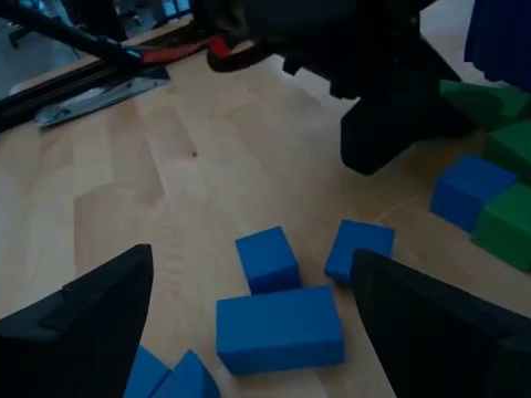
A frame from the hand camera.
Hit the longer green block near x=528, y=147 sideways toward the farthest side edge of the frame. Which way is that, left or right? Return JSON.
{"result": "left"}
If you spun the picture half a turn, which of the blue rectangular block near x=279, y=327 or the longer green block near x=528, y=147 would sit higher in the frame? Return JSON.
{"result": "the blue rectangular block"}
If the camera image is displayed rotated a half-turn, which side, right or left, would the blue rectangular block near x=279, y=327 be on relative to the longer green block near x=528, y=147? Return JSON.
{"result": "right"}
